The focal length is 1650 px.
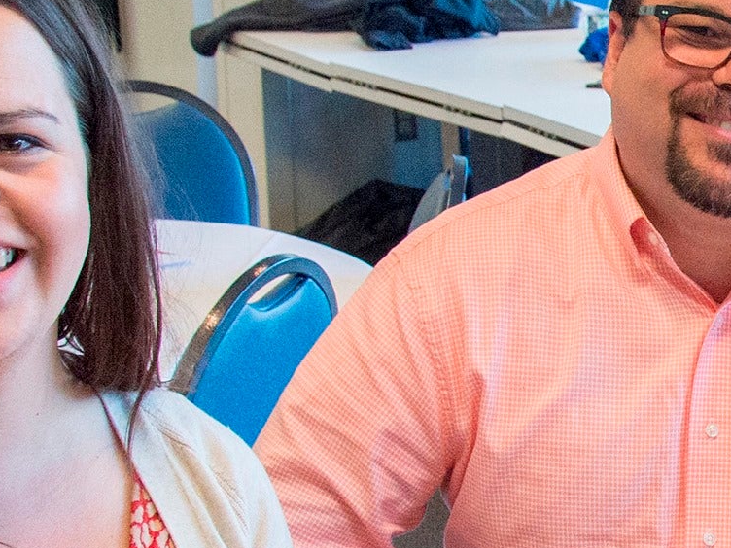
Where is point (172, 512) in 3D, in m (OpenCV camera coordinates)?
(-0.15, 0.18, 1.26)

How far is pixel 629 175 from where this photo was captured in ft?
5.55

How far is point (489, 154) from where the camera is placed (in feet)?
16.8

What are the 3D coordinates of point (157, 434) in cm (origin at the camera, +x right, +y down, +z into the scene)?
(-17, 13, 131)

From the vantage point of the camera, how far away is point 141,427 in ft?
4.29

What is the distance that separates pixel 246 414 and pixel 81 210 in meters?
0.84

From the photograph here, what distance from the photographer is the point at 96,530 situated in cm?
124

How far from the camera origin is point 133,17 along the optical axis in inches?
252

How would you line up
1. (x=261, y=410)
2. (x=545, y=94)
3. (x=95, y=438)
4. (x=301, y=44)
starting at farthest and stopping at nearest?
(x=301, y=44) > (x=545, y=94) > (x=261, y=410) > (x=95, y=438)

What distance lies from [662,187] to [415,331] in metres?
0.28

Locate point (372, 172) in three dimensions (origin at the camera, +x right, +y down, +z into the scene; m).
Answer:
(0.02, -0.34, 5.53)

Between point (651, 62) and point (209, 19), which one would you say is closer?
point (651, 62)

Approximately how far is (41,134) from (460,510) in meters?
0.67

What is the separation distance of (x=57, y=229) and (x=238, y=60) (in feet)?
13.2

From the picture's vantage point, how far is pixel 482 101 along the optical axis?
3.52 m

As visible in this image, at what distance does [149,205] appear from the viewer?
4.36 ft

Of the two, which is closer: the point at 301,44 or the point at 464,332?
the point at 464,332

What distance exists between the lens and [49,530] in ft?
4.01

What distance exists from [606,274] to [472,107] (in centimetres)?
197

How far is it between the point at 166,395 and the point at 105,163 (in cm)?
20

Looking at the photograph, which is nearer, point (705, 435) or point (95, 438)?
point (95, 438)

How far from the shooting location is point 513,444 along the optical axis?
160 centimetres

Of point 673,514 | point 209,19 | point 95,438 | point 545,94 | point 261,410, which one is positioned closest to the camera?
point 95,438
